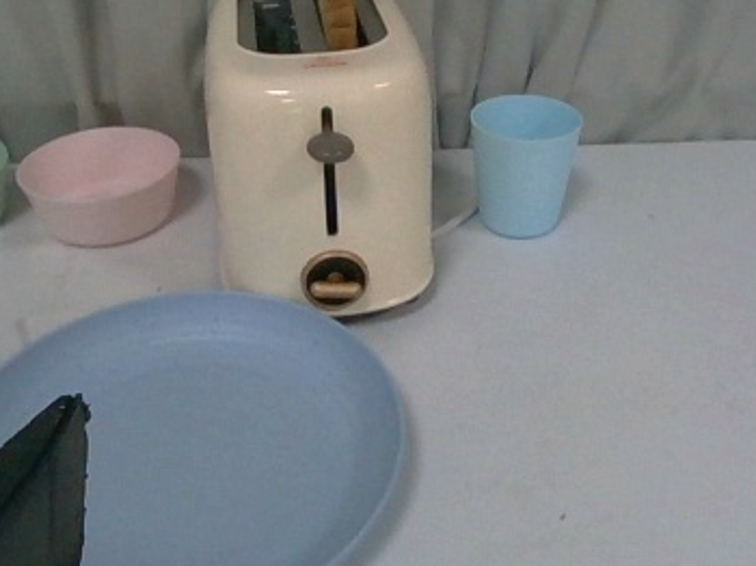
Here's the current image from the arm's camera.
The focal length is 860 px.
[request] Distance the end effector must still advance to come level with the toaster?
[reply] 34.2 cm
[request] What's the fingertip-to-target distance if the target is the blue plate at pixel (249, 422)?
[reply] 37.3 cm
[request] Is the toaster positioned to the left or right of the gripper in this frame?
[reply] left
